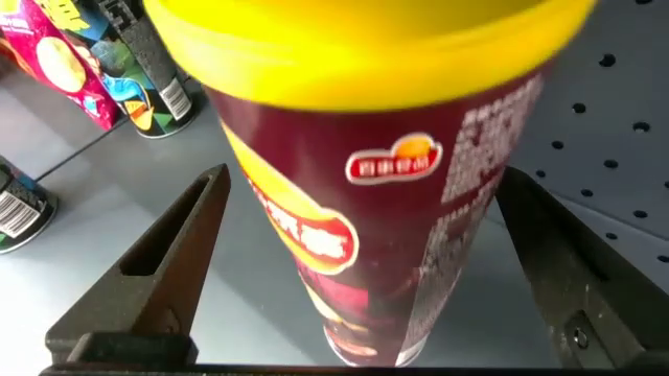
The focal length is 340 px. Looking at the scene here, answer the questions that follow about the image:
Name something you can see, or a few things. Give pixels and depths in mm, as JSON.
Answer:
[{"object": "can", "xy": [387, 219], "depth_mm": 59}]

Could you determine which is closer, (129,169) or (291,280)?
(291,280)

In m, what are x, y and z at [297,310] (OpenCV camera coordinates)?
(-0.023, 0.078, 0.226)

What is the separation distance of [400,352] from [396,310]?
0.057 metres

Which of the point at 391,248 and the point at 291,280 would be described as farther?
the point at 291,280

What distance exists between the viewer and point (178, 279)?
3.31 inches

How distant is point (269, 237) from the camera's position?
26.2 centimetres

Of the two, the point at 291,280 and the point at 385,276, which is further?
the point at 291,280

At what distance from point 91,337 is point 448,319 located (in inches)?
7.76

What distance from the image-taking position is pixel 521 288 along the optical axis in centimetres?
22.0

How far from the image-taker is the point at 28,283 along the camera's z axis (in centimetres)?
25.9

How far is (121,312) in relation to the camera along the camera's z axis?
69mm

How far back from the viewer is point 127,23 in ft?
0.866

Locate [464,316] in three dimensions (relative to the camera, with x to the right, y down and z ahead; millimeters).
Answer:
(81, 78, 213)

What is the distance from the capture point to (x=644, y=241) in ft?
0.615

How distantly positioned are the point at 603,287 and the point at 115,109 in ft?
1.370

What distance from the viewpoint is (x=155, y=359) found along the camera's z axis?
6.4 centimetres

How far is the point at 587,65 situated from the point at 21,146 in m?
0.487
